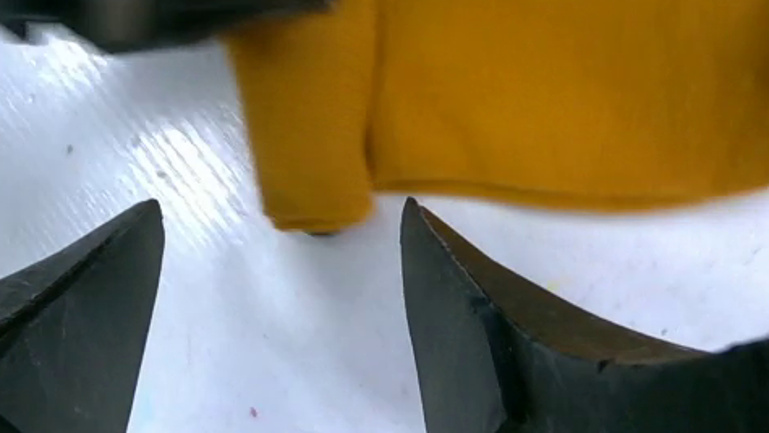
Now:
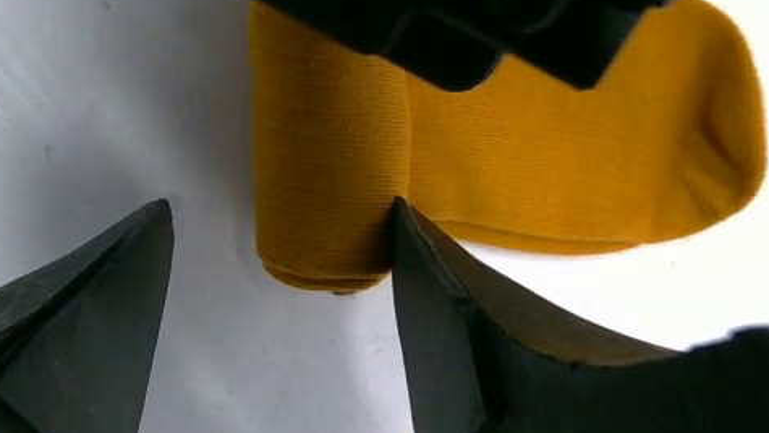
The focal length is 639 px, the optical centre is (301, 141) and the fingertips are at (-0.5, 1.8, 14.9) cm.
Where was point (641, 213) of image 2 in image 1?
[700, 164]
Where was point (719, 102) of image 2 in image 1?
out of view
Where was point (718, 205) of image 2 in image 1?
out of view
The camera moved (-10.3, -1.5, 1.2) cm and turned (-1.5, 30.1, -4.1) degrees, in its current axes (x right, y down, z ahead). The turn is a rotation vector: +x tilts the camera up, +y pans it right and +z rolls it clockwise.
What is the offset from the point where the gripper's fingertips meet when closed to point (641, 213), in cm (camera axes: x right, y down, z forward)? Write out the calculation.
Match in image 1: (700, 164)
Lens distortion: small
Corrected for the turn = (700, 164) rotated by (1.5, -30.1, 4.1) degrees = (320, 158)
Disparity in x = 320 - 641 = -321 px
Pixels from centre = 320 - 301 = 19 px
Depth = (focal length × move right - pixels from centre × move ahead) / disparity = (639 × (-10.3) - 19 × 1.2) / (-321) = (-6581.7 - 22.8) / (-321) = -6604.5 / (-321) = 20.6 cm
Right of the camera = (x - centre x) × depth / focal length = (641 - 301) × 20.6 / 639 = 11.0 cm
Down from the camera = (y - centre y) × depth / focal length = (213 - 141) × 20.6 / 639 = 2.3 cm
Offset = (right, down, depth) - fingertips = (11.0, 2.3, 20.6) - (-0.5, 1.8, 14.9) = (11.5, 0.5, 5.7) cm
If I closed now, would that point be between the fingertips? no
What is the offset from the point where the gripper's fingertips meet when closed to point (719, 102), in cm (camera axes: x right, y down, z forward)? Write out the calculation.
Match in image 1: out of view, so can't triangulate
Depth ≈ 20.1 cm
Right of the camera ≈ 13.3 cm
Down from the camera ≈ -1.2 cm
Offset = (right, down, depth) - fingertips = (13.3, -1.2, 20.1) - (-0.5, 1.8, 14.9) = (13.8, -3.0, 5.2) cm
If I closed now, would that point be between the fingertips? no
